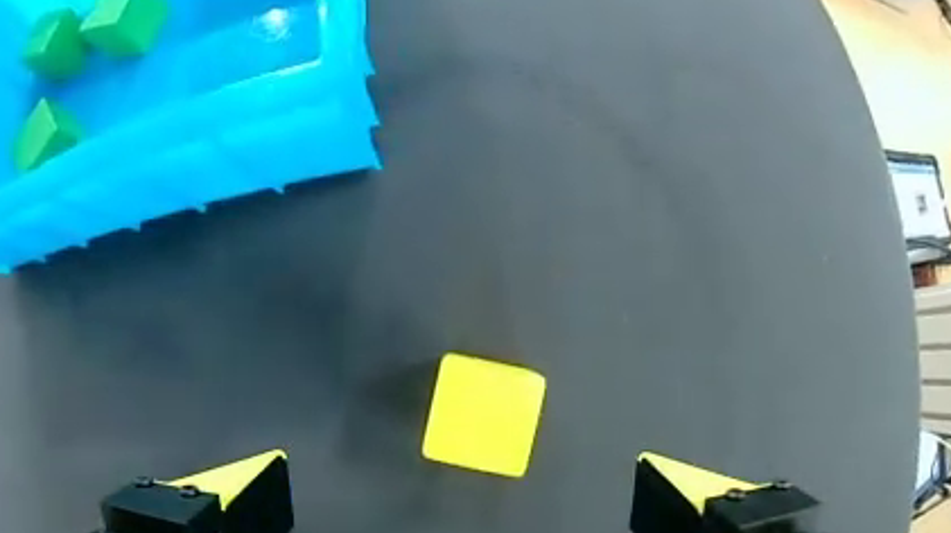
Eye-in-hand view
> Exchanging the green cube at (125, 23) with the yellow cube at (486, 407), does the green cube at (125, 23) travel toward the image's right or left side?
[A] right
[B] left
[A]
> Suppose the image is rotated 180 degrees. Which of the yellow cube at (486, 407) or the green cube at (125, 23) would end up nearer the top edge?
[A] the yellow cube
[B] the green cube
[A]
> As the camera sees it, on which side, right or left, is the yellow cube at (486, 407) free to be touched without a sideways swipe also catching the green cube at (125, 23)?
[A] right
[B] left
[A]
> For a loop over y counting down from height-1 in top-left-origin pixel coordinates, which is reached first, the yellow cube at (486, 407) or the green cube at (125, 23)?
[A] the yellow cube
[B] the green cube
[A]
